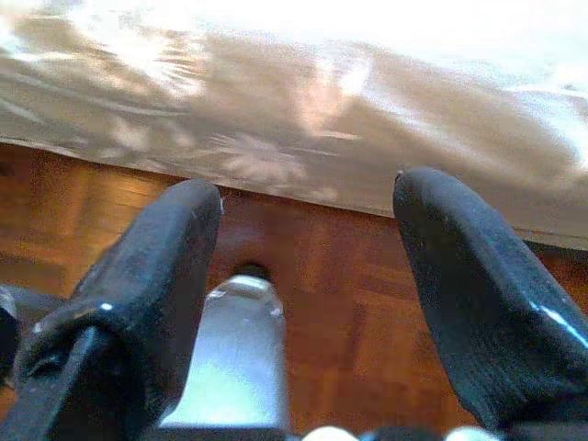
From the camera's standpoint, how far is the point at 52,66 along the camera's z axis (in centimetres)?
26.3

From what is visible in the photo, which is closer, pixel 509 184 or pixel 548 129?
pixel 548 129

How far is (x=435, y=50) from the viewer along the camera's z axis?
24.6 centimetres

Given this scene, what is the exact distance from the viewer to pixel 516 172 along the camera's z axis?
12.01 inches

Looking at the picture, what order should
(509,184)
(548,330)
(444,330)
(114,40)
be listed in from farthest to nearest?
(509,184), (114,40), (444,330), (548,330)

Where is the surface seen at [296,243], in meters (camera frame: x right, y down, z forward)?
(0.011, 0.051, 0.683)

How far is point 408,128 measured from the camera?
0.919 feet

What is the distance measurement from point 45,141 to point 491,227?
462 millimetres

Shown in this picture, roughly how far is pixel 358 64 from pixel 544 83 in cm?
13.3

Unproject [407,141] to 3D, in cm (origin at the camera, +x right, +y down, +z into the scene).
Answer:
(9.4, -6.1, 29.3)

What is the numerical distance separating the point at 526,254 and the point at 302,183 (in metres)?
0.38

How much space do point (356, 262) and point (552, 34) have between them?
19.55 inches

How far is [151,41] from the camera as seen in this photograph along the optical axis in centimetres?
24.7

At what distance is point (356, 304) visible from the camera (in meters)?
0.70

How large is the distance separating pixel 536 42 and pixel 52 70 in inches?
13.49

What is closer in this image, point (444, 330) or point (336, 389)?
point (444, 330)

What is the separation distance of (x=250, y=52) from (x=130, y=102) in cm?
11.3

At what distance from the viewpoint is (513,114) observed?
0.867ft

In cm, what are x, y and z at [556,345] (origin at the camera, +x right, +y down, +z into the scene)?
(3.9, 1.9, 5.3)

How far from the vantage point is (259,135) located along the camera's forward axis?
1.069ft

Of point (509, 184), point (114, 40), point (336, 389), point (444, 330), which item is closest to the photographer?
point (444, 330)

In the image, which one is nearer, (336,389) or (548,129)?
(548,129)

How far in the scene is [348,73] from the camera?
253 millimetres
